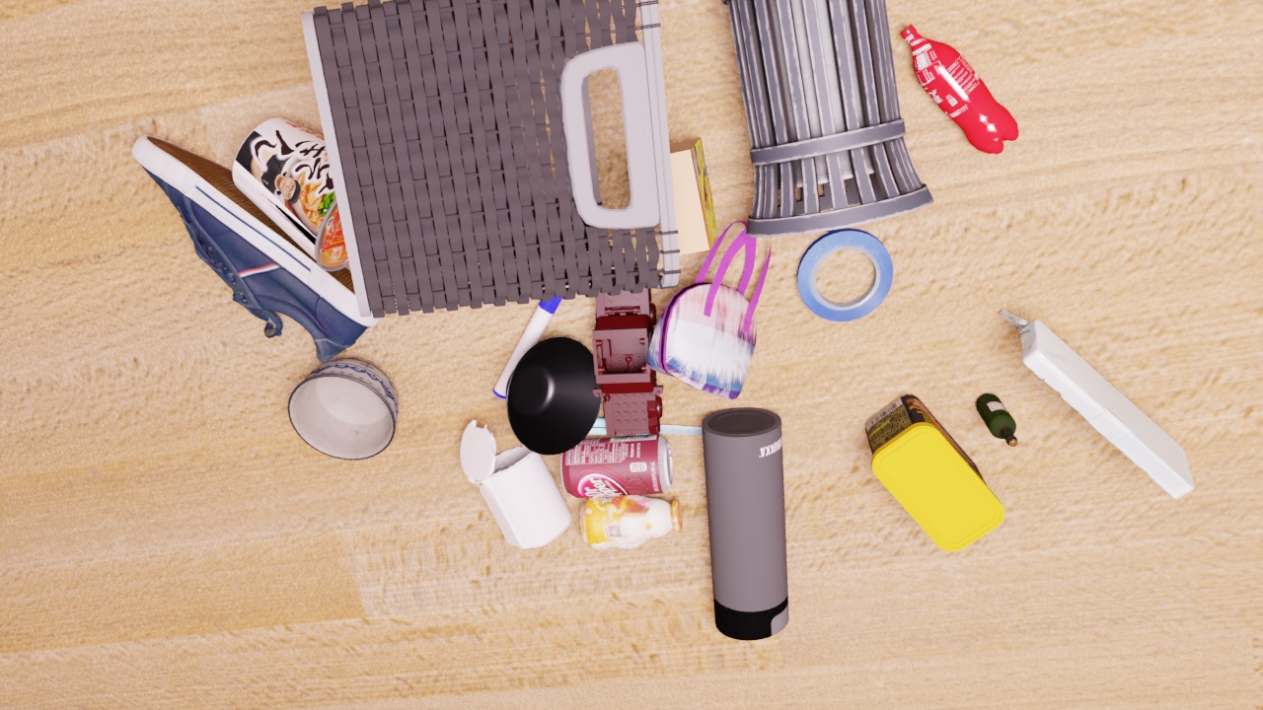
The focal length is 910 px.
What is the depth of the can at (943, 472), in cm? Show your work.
Edge pixels: (875, 413), (981, 538)
True span ~ 16.5 cm
Span in pixels = sqrt((981 - 875)**2 + (538 - 413)**2) = 164 px
Distance from the camera = focal length * true span / span in pixels = 910 * 16.5 / 164 = 91.6 cm
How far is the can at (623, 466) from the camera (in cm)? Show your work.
Edge pixels: (561, 469), (672, 463)
True span ~ 12.0 cm
Span in pixels = sqrt((672 - 561)**2 + (469 - 463)**2) = 111 px
Distance from the camera = focal length * true span / span in pixels = 910 * 12.0 / 111 = 98.4 cm
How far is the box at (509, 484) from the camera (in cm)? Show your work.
Edge pixels: (473, 420), (550, 542)
True span ~ 15.8 cm
Span in pixels = sqrt((550 - 473)**2 + (542 - 420)**2) = 144 px
Distance from the camera = focal length * true span / span in pixels = 910 * 15.8 / 144 = 99.8 cm
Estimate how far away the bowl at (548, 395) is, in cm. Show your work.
Edge pixels: (555, 336), (555, 454)
True span ~ 12.4 cm
Span in pixels = 454 - 336 = 118 px
Distance from the camera = focal length * true span / span in pixels = 910 * 12.4 / 118 = 95.6 cm
